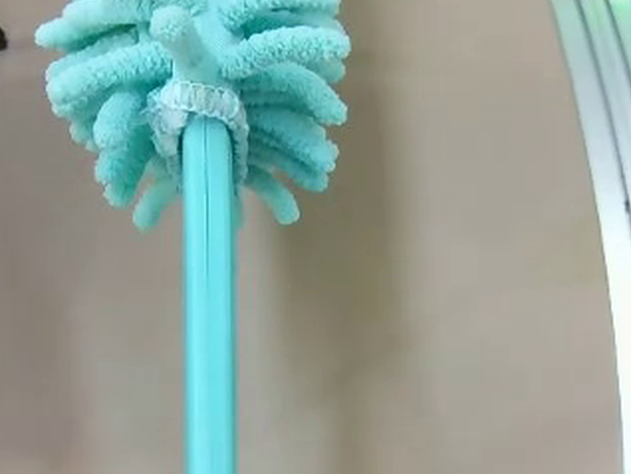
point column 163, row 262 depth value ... 43.5cm
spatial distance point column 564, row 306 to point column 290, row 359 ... 16.3cm
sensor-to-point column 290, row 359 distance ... 40.8cm
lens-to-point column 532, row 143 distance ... 43.8cm
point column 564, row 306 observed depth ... 40.3cm
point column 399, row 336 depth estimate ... 40.7cm
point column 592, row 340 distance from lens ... 39.5cm
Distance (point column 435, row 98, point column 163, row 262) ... 20.1cm
